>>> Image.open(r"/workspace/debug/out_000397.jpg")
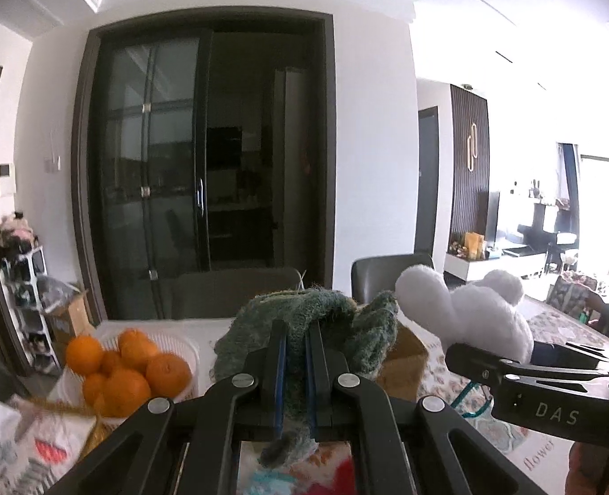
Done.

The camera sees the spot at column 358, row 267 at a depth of 86.5 centimetres.
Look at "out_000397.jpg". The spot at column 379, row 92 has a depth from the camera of 147.1 centimetres.
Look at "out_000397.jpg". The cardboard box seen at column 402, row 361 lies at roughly 29.2 centimetres from the camera.
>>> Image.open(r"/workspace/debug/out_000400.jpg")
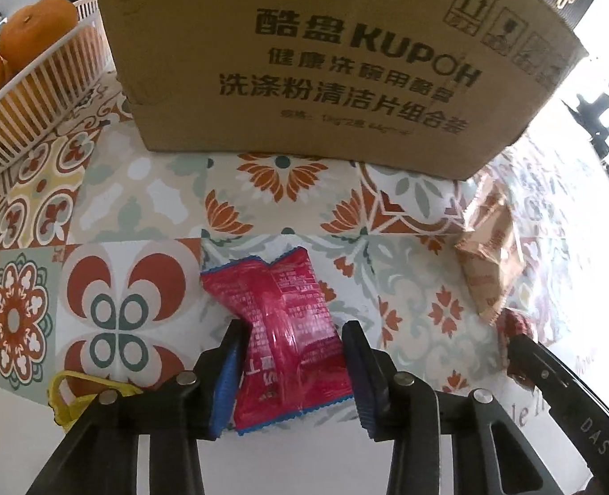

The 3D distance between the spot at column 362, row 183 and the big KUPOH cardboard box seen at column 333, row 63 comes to 8.3 centimetres.
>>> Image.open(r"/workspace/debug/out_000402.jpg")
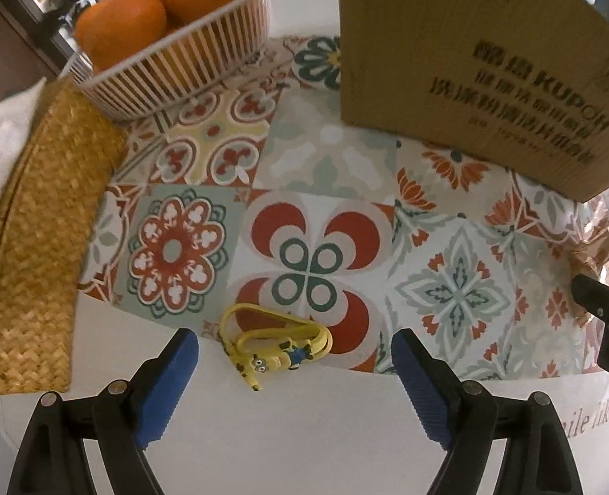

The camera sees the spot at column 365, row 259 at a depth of 15.6 centimetres.
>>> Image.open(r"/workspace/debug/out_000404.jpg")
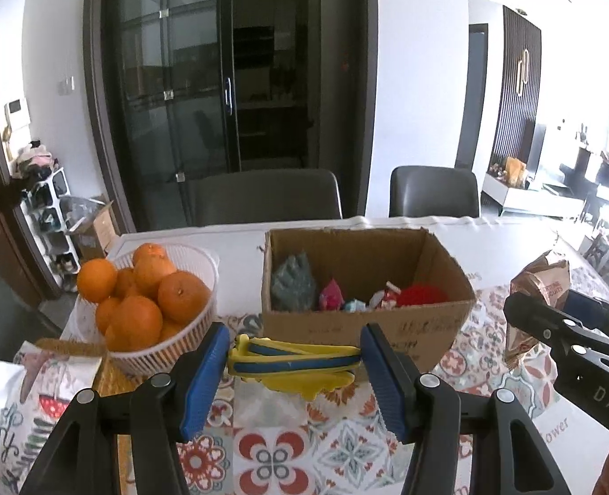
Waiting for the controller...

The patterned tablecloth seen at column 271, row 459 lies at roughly 24.5 centimetres from the camera.
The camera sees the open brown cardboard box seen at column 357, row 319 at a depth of 25.0 centimetres.
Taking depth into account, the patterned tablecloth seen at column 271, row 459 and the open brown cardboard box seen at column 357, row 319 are 19.6 centimetres apart.
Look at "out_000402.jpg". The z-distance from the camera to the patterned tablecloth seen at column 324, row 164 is 17.6 centimetres.
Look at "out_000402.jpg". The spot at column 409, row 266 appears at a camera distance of 15.2 centimetres.
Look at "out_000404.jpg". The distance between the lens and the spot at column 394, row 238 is 37.2 centimetres.
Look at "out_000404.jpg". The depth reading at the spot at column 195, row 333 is 33.7 centimetres.
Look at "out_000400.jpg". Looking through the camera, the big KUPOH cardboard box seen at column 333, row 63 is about 9.9 centimetres away.
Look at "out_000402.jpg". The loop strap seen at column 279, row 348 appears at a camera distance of 12.3 centimetres.
